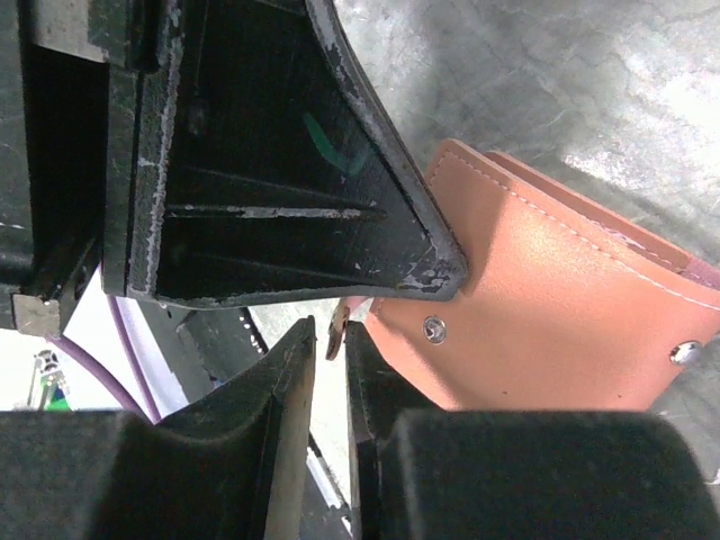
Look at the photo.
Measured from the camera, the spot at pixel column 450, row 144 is 5.4in away.
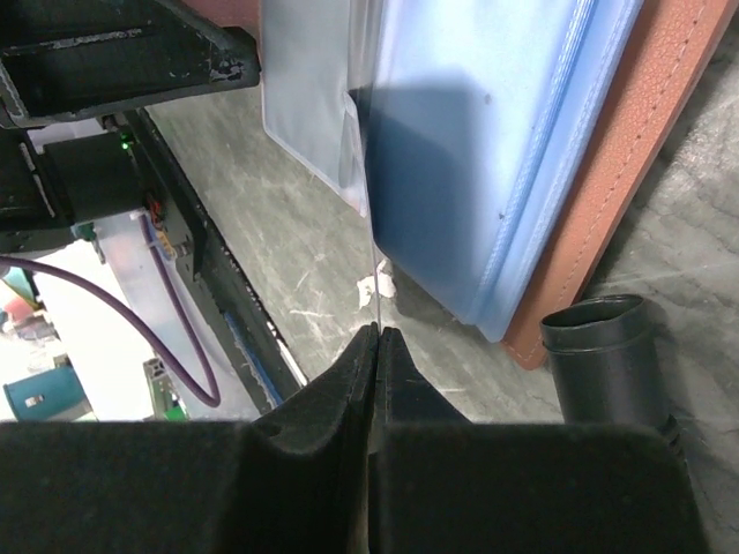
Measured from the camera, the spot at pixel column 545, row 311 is 5.2in away.
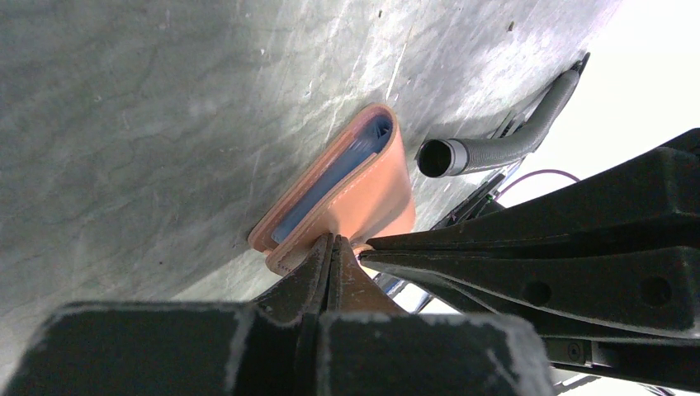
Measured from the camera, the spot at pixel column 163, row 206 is 3.7in away.
